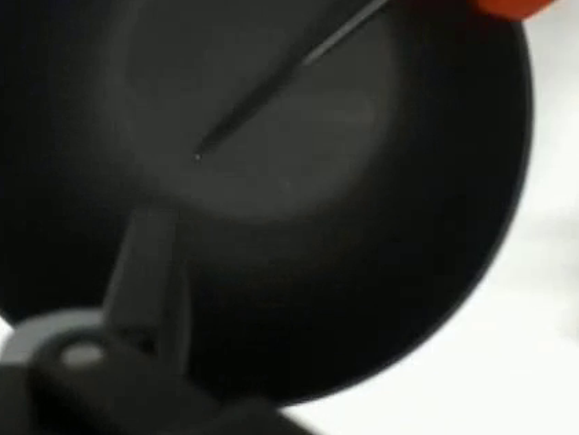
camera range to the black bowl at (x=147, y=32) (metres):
0.358
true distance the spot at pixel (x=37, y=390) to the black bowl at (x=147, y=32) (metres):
0.265
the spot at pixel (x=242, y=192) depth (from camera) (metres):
0.365
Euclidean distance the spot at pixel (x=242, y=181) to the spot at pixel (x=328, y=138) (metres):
0.036
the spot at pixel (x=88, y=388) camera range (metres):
0.103
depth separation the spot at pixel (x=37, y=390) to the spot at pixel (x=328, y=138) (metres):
0.244
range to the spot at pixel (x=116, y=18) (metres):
0.356
